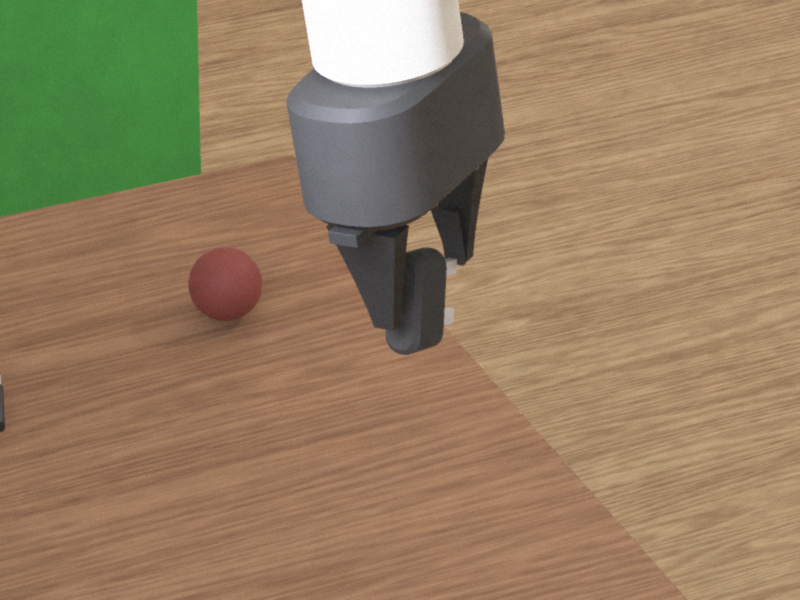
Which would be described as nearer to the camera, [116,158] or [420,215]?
[420,215]

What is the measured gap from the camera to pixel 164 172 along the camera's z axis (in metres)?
2.189

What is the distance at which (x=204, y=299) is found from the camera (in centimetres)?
177.3

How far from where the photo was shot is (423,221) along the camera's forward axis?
3.766 meters

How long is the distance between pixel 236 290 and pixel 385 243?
2.003 ft

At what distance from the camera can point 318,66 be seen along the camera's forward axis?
3.790 ft

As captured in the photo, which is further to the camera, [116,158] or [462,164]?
[116,158]

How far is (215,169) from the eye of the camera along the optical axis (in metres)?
3.873

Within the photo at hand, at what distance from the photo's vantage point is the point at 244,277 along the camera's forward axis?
177.2 cm

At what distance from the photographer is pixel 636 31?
424.4cm

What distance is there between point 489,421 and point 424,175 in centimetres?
57.4

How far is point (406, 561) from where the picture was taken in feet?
5.220

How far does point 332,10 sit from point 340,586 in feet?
1.699

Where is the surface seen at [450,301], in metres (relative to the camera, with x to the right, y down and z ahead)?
(0.063, 0.002, 3.600)

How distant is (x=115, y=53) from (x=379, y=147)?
1.012 metres

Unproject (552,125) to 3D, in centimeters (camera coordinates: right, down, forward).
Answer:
(21.3, -24.3, 399.4)

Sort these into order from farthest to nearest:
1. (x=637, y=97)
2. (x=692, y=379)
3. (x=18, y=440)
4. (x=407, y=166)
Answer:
(x=637, y=97) > (x=692, y=379) > (x=18, y=440) > (x=407, y=166)
